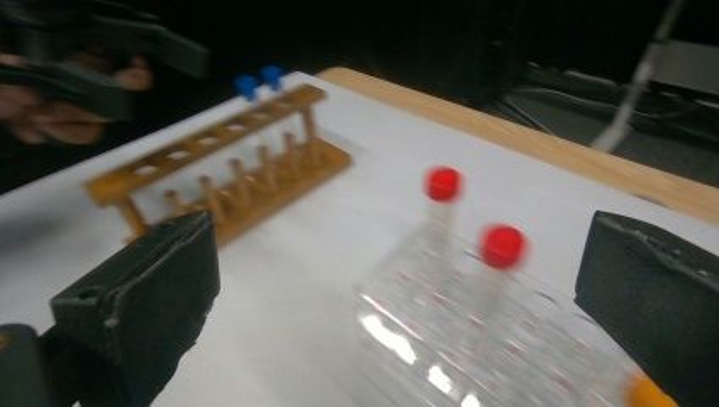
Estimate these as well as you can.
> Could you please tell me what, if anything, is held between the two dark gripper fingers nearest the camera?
Nothing
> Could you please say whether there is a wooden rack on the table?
Yes, there is.
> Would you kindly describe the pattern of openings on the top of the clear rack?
Rows of round holes
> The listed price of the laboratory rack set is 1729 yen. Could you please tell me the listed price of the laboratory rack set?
The listed price is 1729 yen.
> Depth estimate for the red caps at [441, 185], please. In millimetres, please. Just the number.
207
